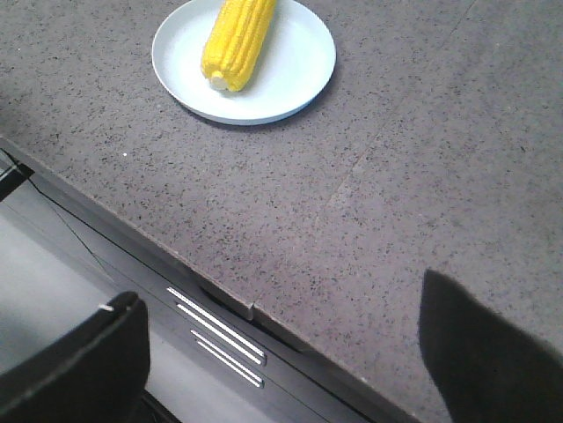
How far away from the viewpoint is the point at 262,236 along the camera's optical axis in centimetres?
35.8

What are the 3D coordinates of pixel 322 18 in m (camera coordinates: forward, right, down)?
(0.500, 0.050, -0.209)

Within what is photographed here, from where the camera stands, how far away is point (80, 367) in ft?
0.266

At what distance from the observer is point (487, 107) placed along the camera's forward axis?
1.461ft

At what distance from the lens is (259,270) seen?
0.344 metres

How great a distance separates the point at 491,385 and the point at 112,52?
1.532 feet

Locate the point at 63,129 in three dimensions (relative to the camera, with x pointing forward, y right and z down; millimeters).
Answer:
(402, -198, -66)

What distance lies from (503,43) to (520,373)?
518 millimetres

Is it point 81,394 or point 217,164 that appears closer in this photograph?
point 81,394

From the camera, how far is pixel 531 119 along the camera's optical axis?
44.0cm

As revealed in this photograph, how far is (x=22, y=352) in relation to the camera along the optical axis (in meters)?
1.088

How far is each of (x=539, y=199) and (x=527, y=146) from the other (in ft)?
0.195

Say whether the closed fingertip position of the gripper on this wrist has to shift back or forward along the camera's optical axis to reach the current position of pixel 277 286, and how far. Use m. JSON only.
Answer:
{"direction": "forward", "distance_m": 0.221}

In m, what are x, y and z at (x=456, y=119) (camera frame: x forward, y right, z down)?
(0.435, 0.178, -0.081)

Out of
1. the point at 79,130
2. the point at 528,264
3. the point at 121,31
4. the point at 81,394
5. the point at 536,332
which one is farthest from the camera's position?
the point at 121,31

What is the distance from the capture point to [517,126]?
43.5cm

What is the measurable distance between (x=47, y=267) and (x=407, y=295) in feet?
3.715

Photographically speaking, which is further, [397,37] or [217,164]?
[397,37]

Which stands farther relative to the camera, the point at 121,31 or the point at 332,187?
the point at 121,31

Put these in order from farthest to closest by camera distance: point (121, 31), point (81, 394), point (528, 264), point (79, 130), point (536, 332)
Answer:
point (121, 31) > point (79, 130) > point (528, 264) > point (536, 332) > point (81, 394)

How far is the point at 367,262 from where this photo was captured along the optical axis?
1.157ft

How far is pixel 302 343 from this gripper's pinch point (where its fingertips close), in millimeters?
223

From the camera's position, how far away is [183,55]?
451 mm

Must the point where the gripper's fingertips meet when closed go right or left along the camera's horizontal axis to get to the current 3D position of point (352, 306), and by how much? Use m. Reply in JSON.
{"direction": "right", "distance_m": 0.054}

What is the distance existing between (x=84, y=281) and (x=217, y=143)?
948 millimetres

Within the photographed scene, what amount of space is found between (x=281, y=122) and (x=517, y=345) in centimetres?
35.7

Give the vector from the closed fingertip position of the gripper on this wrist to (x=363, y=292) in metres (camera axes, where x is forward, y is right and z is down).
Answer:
(0.223, 0.064, 0.039)
